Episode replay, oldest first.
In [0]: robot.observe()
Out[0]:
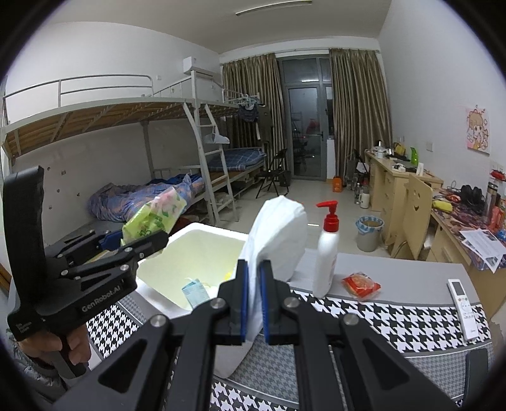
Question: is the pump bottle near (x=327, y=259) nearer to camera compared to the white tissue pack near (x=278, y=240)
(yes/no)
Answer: no

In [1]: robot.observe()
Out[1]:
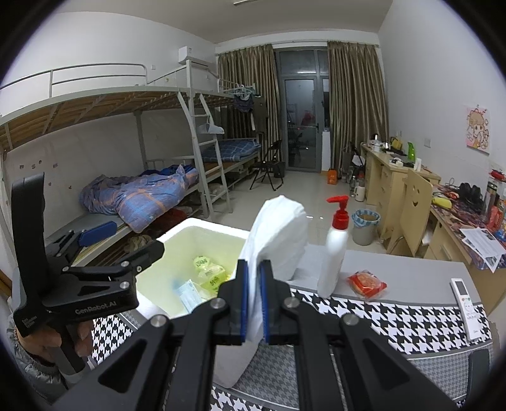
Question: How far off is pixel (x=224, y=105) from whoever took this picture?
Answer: around 10.6 feet

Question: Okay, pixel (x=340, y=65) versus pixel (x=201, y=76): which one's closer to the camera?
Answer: pixel (x=340, y=65)

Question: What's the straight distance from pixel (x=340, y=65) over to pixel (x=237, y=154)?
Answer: around 8.6 feet

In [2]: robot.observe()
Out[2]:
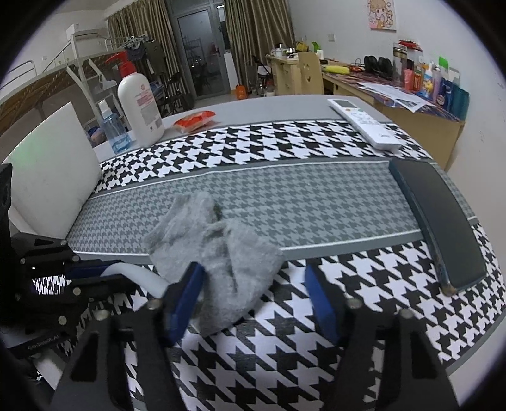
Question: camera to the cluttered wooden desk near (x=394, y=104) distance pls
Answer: around 1.2 feet

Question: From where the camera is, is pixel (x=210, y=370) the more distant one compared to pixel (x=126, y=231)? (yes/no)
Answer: no

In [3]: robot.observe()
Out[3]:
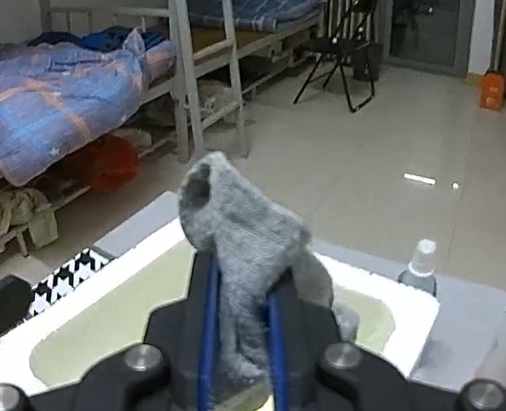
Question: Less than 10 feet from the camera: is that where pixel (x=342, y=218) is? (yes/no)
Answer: yes

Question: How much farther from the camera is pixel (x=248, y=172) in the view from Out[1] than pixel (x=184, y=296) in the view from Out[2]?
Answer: 11.2 feet

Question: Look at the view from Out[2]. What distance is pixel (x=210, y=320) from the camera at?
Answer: around 0.3 feet

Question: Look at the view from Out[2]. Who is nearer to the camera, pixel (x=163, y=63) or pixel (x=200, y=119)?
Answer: pixel (x=200, y=119)

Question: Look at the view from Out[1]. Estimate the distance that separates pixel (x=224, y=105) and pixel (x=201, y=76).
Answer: around 2.7 feet

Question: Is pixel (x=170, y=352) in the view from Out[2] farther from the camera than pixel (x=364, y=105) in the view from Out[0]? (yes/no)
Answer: no

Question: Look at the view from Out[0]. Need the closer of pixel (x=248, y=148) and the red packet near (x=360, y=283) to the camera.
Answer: the red packet near (x=360, y=283)

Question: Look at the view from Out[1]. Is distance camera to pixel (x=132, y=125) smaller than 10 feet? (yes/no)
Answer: yes

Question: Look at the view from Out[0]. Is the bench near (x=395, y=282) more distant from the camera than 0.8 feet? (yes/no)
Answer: yes

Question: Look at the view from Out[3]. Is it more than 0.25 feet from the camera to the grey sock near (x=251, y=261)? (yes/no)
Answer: yes

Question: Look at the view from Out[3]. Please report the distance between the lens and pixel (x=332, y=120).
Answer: around 9.1 feet

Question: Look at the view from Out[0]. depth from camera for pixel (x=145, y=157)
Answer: around 7.5 feet

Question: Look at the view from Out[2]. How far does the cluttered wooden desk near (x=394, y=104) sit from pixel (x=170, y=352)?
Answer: around 2.2 feet

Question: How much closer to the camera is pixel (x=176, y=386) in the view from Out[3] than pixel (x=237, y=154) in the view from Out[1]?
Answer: 10.0 feet

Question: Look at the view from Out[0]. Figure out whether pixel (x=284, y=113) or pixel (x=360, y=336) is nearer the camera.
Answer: pixel (x=360, y=336)

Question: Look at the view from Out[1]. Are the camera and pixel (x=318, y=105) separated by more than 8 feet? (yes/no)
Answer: yes

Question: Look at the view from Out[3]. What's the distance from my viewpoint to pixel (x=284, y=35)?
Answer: around 9.8 feet

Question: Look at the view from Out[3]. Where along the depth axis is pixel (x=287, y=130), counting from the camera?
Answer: around 8.7 feet

